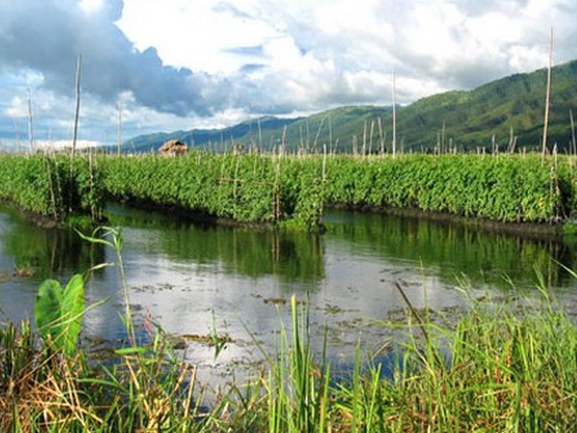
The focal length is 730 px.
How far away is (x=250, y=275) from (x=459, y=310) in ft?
15.0

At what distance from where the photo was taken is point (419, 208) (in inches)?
1091

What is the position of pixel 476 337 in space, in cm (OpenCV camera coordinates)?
(130, 84, 509)

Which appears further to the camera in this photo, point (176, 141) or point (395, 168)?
point (176, 141)

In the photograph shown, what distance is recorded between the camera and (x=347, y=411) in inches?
153

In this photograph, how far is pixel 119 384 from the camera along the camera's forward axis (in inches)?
145

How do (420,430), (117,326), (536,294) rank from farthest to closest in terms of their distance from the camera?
(536,294), (117,326), (420,430)

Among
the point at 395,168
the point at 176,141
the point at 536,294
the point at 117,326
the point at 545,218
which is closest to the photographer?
the point at 117,326

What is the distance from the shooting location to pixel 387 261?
54.2 ft

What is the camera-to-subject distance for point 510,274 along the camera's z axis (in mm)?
14706

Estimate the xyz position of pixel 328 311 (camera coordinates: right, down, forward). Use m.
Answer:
(0.59, 1.41, 10.91)

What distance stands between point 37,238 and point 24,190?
5.24 m

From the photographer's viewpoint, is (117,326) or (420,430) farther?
(117,326)

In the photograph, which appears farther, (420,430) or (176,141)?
(176,141)

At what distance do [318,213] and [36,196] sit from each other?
8.77 metres

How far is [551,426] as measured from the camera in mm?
3821

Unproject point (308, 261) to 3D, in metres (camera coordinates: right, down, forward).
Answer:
(0.43, 0.98, 16.07)

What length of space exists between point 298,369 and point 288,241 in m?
16.5

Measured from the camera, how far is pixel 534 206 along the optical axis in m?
21.8

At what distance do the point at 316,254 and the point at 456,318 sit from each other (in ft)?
22.8

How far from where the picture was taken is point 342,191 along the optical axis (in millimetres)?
31335

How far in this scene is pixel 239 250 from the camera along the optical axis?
1771 cm

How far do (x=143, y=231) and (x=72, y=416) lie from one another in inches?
732
